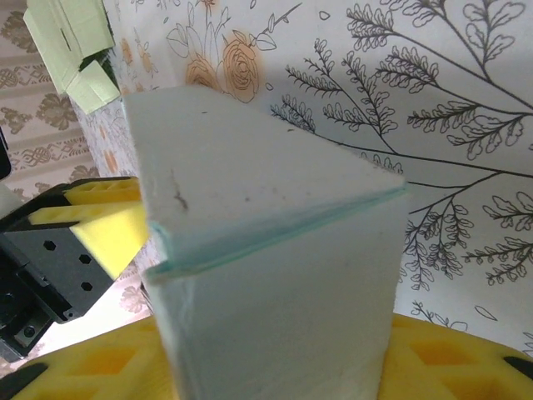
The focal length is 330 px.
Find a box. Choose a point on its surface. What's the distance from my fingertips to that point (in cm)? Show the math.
Where the fingertips would meet: pixel (273, 323), depth: about 9.3 cm
Box: pixel (266, 275), depth: about 5.3 cm
Forward = object depth - fingertip depth = 5.3 - 9.3 = -4.0 cm
Right of the fingertips: about -0.2 cm
Down from the fingertips: about -2.3 cm
Distance = sqrt(forward^2 + right^2 + down^2) = sqrt((-4.0)^2 + (-0.2)^2 + (-2.3)^2) = 4.6 cm
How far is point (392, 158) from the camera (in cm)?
9.7
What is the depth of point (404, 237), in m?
0.062
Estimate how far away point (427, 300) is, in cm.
10.6
